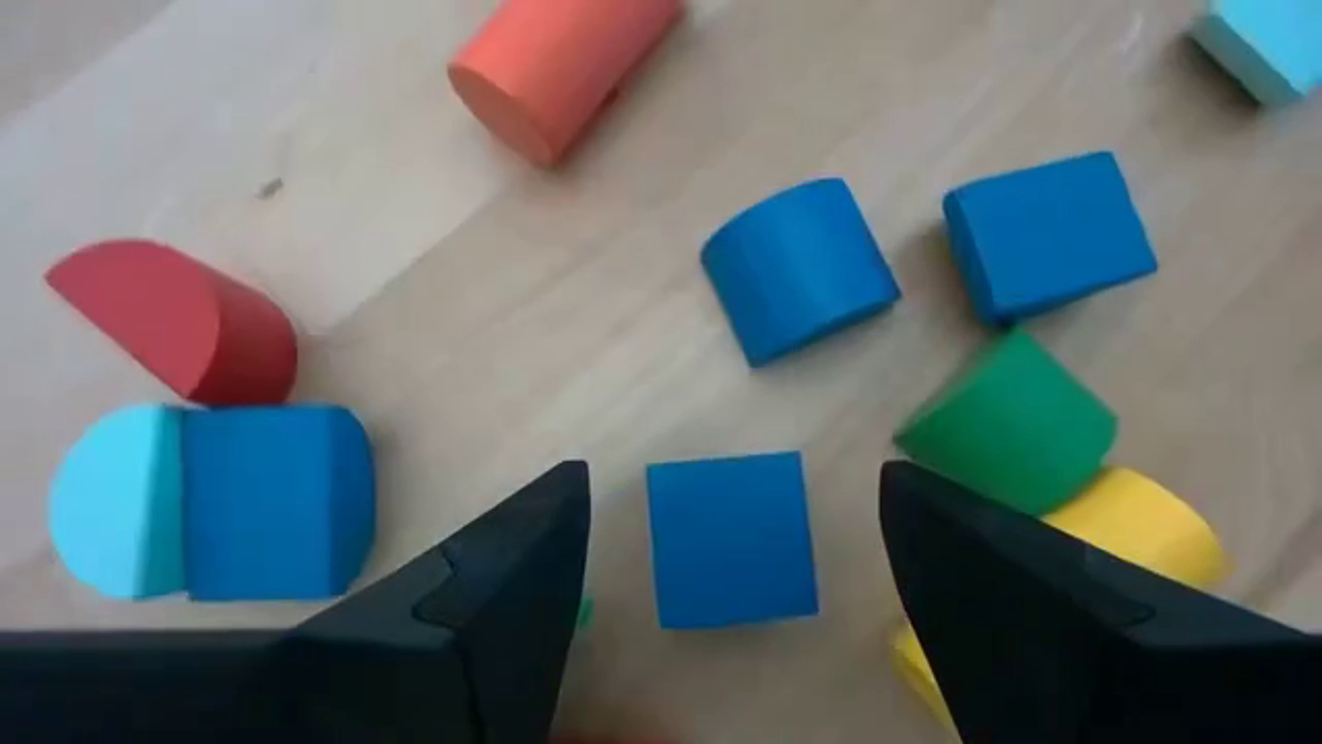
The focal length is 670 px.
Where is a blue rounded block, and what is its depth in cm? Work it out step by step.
Pixel: (802, 265)
Edge pixels: (719, 303), (871, 233)
Size in the image = √((871 - 719)² + (303 - 233)²) = 167 px
Real size ≈ 3.6 cm
Distance from the camera = focal length · real size / size in the image = 670 · 3.6 / 167 = 14.4 cm
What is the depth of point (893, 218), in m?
0.166
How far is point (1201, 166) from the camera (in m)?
0.171
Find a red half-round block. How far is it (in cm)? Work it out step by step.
Pixel: (176, 321)
Edge pixels: (149, 369), (203, 265)
Size in the image = √((203 - 149)² + (369 - 265)²) = 117 px
Real size ≈ 2.2 cm
Distance from the camera = focal length · real size / size in the image = 670 · 2.2 / 117 = 12.6 cm
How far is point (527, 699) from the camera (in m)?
0.078
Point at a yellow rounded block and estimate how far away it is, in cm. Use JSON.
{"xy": [1128, 534], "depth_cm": 13.0}
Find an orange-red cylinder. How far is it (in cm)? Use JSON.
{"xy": [558, 73], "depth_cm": 14.2}
